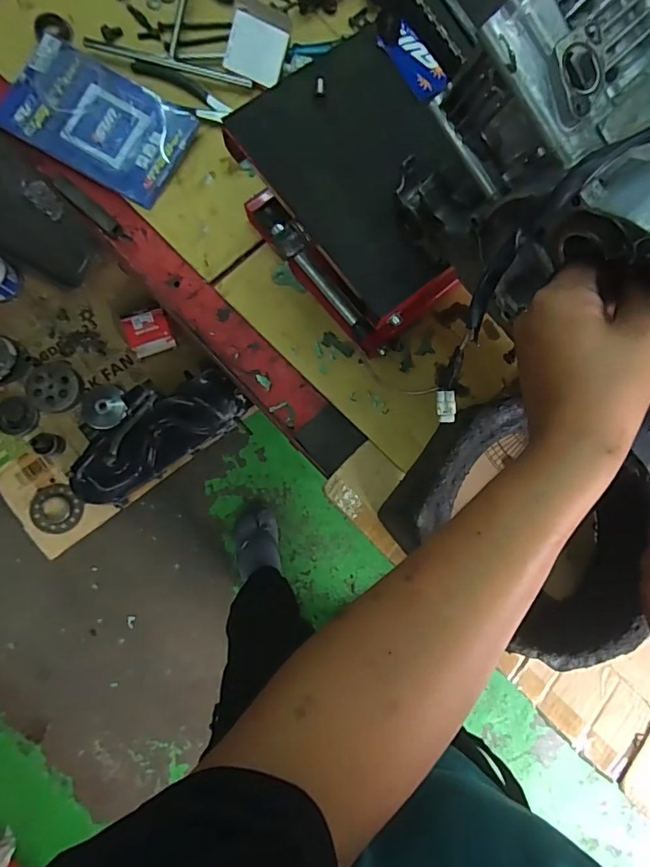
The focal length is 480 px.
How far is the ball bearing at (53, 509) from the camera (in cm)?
113.7
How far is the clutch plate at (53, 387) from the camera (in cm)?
114.3
